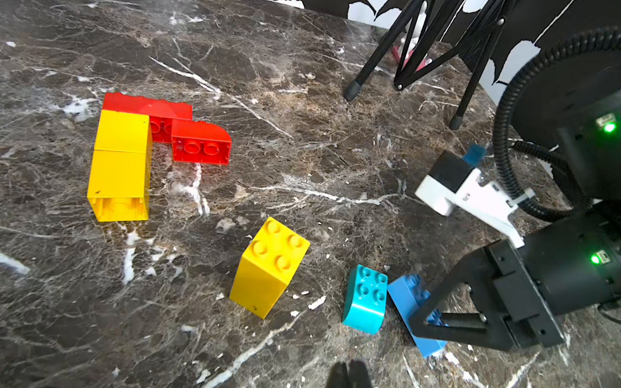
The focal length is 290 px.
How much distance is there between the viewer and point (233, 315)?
0.224 m

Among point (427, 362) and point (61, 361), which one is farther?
point (427, 362)

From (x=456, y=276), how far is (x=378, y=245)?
104 millimetres

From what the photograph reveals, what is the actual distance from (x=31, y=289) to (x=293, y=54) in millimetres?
381

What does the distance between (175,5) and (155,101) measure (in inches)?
8.16

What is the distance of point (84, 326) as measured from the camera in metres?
0.197

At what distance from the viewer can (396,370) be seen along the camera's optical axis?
236mm

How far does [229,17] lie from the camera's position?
1.433 feet

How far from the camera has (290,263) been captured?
0.174 m

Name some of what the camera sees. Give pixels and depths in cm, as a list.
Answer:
- teal brick (365,293): 24.1 cm
- bench (72,340): 19.1 cm
- curved red brick (200,141): 27.5 cm

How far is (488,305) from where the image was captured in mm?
187

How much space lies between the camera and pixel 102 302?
0.678 ft

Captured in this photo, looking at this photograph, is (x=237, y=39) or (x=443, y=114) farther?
(x=443, y=114)

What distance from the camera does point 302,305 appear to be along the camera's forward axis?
24.4 centimetres

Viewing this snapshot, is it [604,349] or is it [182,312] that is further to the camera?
[604,349]

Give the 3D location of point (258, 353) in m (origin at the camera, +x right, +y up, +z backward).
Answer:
(-0.037, -0.111, -0.215)

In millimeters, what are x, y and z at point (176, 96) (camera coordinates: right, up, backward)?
(-136, 94, -326)

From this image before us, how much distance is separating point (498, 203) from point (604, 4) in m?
0.589
